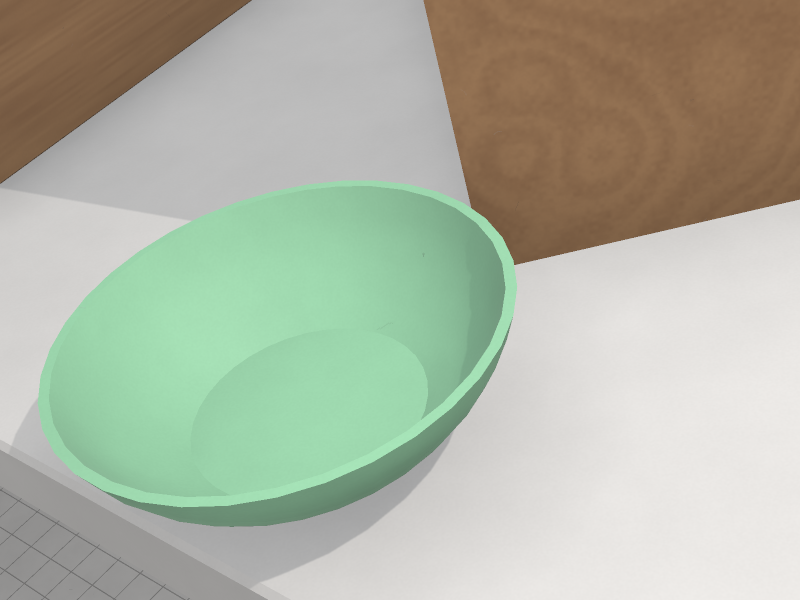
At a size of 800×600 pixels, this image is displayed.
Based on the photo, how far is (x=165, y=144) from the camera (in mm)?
486

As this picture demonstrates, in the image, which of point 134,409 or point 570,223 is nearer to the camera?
point 134,409

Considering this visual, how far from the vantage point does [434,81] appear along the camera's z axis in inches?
18.72

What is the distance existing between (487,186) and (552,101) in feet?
0.106

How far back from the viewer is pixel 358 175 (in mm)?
431

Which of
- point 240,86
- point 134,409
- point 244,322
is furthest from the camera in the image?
point 240,86

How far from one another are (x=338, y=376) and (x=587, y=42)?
0.117 metres

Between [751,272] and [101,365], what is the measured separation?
0.188 meters

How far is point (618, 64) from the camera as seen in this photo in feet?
1.078

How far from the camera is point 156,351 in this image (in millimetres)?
346

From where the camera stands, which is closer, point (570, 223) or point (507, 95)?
point (507, 95)

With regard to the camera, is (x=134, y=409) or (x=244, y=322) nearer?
(x=134, y=409)

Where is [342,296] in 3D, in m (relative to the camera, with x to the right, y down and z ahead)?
(-0.018, -0.001, 0.358)

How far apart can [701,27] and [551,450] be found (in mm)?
124

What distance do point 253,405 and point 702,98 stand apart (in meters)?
0.156

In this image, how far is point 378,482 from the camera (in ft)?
0.892

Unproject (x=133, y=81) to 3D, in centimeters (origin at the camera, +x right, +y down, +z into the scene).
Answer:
(-12.1, -9.9, 53.2)

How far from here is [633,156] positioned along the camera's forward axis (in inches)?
13.65

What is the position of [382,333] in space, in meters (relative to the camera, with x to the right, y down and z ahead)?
(-0.005, 0.010, 0.349)

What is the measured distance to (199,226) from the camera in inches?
14.07

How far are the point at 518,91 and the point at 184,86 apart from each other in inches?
9.33

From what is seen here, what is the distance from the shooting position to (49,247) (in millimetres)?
442

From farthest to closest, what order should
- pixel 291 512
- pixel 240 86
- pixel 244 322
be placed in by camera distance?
pixel 240 86 > pixel 244 322 > pixel 291 512
